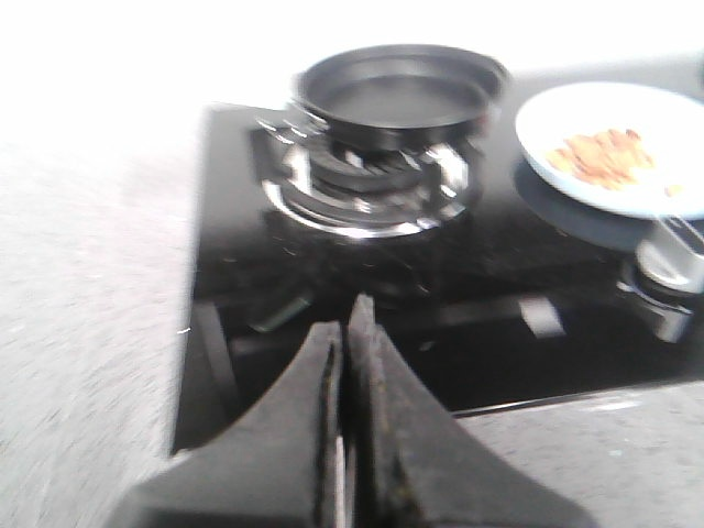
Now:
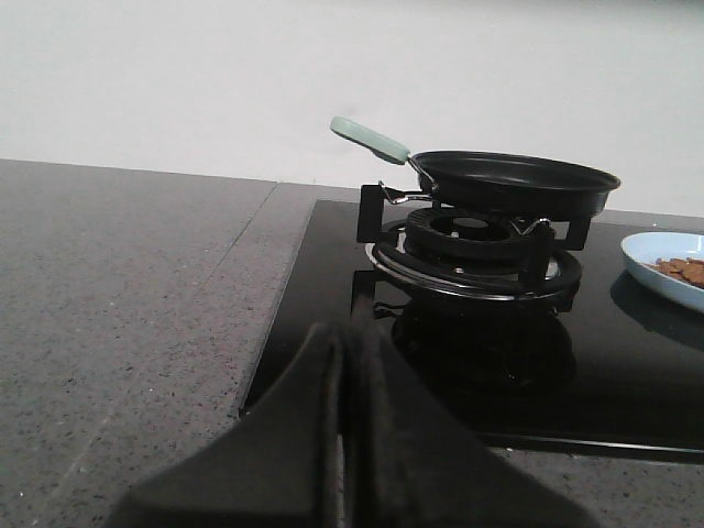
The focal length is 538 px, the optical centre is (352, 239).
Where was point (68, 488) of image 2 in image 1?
out of view
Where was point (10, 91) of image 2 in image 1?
out of view
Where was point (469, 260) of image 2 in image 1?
[372, 192]
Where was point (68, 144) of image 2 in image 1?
out of view
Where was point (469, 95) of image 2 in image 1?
out of view
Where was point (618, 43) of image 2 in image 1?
out of view
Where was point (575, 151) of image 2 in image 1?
out of view
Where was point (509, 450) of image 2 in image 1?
hidden
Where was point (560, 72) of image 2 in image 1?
out of view
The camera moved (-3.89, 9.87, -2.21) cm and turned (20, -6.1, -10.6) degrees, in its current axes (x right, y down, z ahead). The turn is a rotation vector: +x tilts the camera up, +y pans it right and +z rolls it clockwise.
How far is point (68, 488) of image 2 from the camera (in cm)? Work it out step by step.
In image 1: out of view, so can't triangulate
Estimated depth ≈ 21.1 cm
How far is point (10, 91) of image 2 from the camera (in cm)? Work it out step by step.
In image 1: out of view, so can't triangulate
Estimated depth ≈ 71.2 cm
